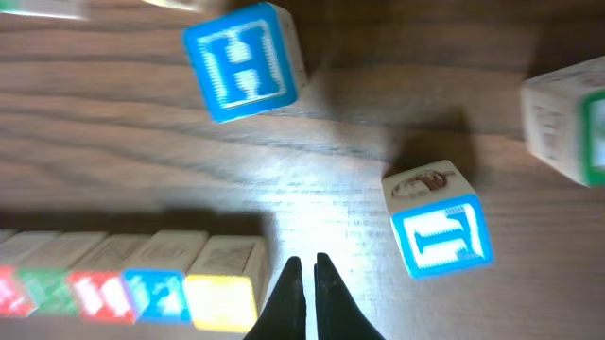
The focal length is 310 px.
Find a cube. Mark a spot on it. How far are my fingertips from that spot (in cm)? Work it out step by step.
Where the fingertips would meet: pixel (298, 281), depth ~ 9.5 cm
Cube: pixel (563, 93), depth ~ 9.3 cm
Forward = object depth - fingertip depth = 9.3 - 9.5 = -0.2 cm
Right of the fingertips ~ 8.1 cm
Down from the fingertips ~ -5.8 cm
Straight-line distance = sqrt(forward**2 + right**2 + down**2) = sqrt((-0.2)**2 + 8.1**2 + (-5.8)**2) = 10.0 cm
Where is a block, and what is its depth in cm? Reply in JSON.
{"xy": [433, 206], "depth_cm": 10.5}
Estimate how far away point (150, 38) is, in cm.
12.6
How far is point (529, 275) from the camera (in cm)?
14.5
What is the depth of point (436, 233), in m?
0.108
